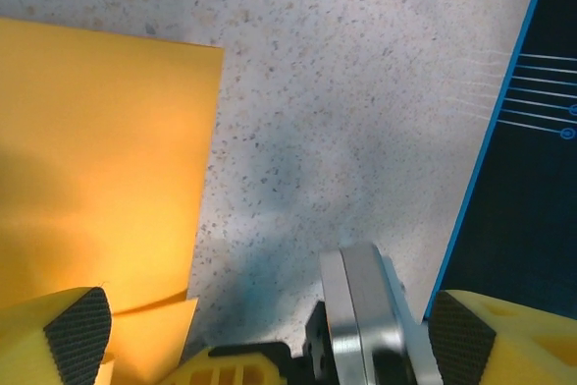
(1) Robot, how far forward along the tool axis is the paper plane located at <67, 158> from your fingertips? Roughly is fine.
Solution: 3 cm
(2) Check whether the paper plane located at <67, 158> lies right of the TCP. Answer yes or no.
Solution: no
